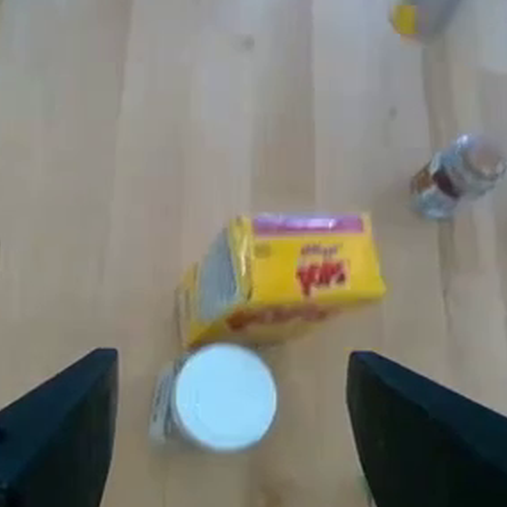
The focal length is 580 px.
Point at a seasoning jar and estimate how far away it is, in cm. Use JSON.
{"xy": [463, 171], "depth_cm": 37.4}
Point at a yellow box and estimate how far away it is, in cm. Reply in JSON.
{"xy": [285, 269], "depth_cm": 24.9}
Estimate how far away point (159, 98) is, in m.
0.410
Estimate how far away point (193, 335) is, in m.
0.326
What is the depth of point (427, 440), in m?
0.077
